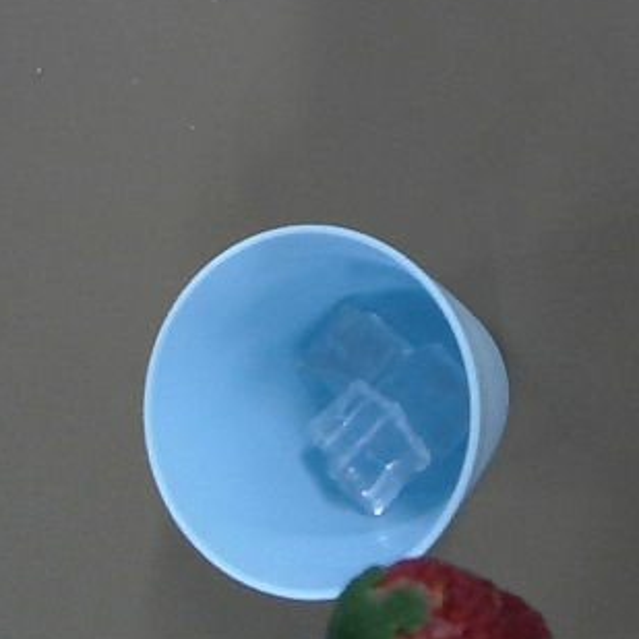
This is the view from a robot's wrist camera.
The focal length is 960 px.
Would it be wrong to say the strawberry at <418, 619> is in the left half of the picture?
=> Yes
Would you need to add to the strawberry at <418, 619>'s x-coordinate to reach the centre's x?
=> No
